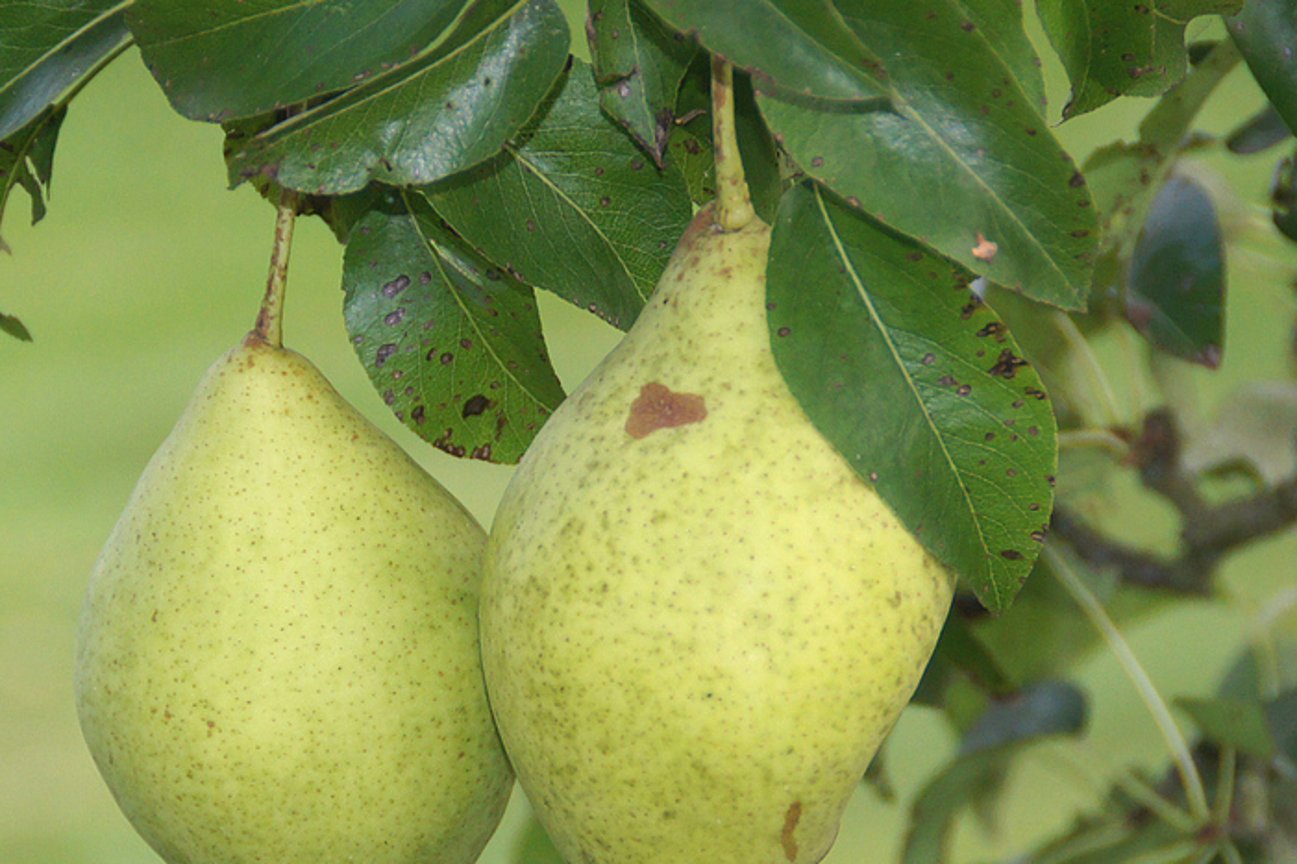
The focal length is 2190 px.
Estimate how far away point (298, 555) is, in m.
0.33
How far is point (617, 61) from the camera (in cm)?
31.7
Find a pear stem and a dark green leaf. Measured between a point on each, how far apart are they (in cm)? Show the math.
Pear stem: at (728, 152), depth ≈ 31.6 cm
Dark green leaf: at (913, 387), depth ≈ 30.3 cm
Difference across the image ≈ 4.3 cm
Depth difference = 31.6 − 30.3 = 1.3 cm
Straight-line distance = √(difference across the image² + depth difference²) = √(4.3² + 1.3²) = 4.5 cm
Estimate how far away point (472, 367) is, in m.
0.35
